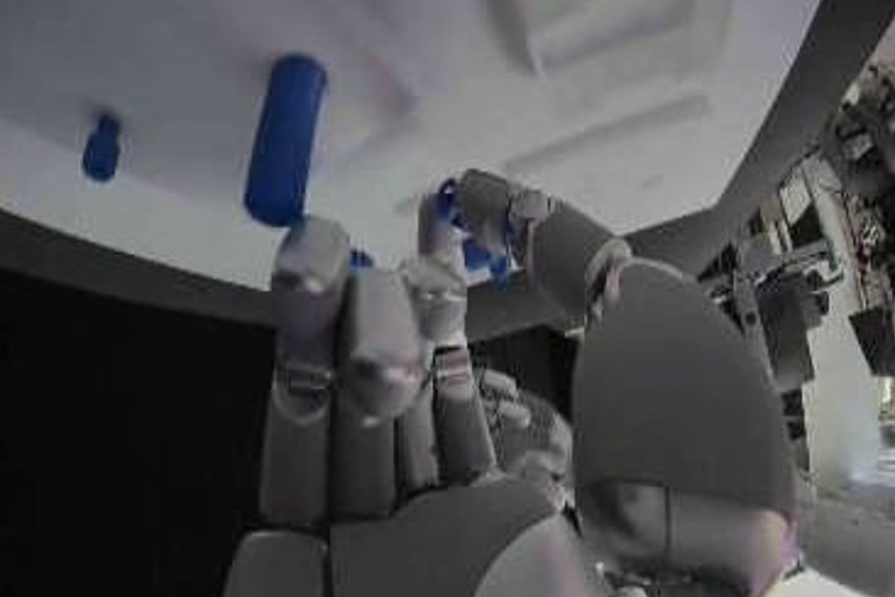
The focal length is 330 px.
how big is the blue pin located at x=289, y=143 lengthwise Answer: 4.0 cm.
